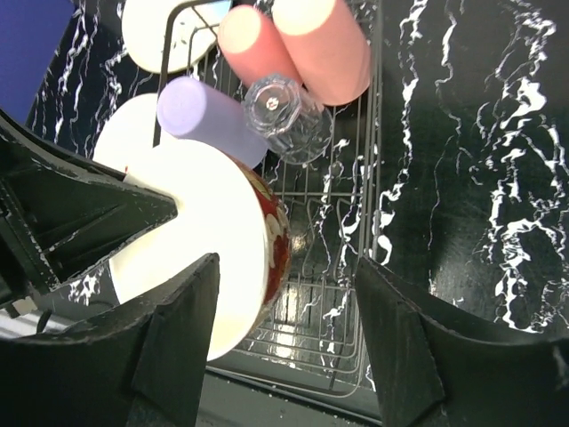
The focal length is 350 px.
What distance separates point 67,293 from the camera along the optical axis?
0.587 meters

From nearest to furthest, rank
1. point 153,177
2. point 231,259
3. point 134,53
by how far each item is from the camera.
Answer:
1. point 153,177
2. point 231,259
3. point 134,53

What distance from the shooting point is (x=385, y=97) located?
16.74 inches

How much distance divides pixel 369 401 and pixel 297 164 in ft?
0.972

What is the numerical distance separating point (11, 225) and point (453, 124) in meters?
0.410

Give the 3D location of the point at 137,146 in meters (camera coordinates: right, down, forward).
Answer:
(-0.239, -0.113, 0.550)

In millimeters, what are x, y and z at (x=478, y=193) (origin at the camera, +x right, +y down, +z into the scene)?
(209, -26, 379)

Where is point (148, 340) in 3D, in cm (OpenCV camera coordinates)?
(-3.1, 2.7, 7.6)

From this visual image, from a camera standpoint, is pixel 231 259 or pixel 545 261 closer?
pixel 231 259

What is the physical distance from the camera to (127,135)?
1.831 feet

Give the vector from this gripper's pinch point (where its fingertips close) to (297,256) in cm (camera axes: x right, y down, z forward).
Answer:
(1.4, 3.1, 29.8)

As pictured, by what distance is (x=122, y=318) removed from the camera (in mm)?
82

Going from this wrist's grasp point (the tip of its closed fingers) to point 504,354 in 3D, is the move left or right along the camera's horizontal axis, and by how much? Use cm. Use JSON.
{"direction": "right", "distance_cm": 3.0}

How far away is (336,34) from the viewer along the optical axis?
1.028 feet

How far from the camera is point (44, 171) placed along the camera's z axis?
160 mm

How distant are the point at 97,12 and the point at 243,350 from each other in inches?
25.00

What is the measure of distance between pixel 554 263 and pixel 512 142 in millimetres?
132

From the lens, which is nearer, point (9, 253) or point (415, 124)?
point (9, 253)

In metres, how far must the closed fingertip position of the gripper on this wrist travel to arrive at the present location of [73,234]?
0.112

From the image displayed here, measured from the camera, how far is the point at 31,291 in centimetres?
16.3

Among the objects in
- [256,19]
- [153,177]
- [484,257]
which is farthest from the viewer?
[484,257]

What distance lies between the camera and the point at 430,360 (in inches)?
2.70

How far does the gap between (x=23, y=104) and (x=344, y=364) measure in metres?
0.722

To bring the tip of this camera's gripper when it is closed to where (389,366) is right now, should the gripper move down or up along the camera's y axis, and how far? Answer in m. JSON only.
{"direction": "down", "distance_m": 0.022}

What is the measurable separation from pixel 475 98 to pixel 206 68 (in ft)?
1.218

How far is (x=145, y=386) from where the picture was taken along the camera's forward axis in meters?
0.074

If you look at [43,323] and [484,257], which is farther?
[43,323]
